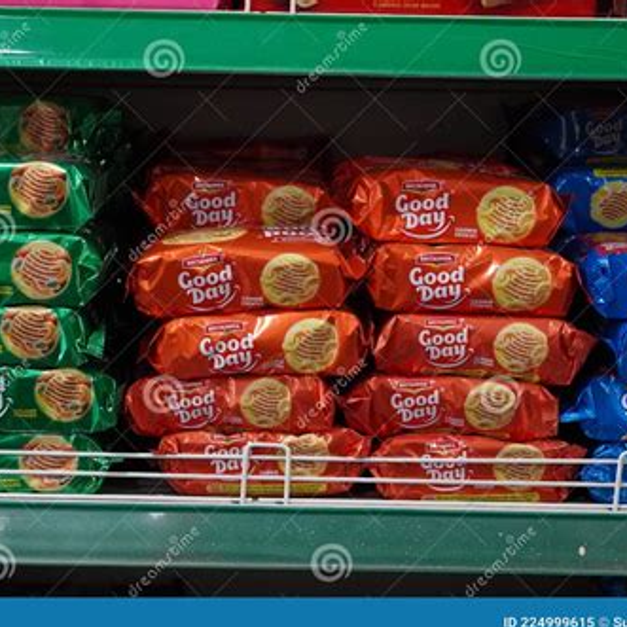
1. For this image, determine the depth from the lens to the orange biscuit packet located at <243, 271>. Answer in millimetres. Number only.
1305
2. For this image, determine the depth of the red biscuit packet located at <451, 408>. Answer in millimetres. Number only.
1314
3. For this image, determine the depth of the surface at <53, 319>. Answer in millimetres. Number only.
1302
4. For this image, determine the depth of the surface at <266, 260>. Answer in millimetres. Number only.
1303
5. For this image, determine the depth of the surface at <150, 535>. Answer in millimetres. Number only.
1234
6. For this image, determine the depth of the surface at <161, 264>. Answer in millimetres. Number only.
1308
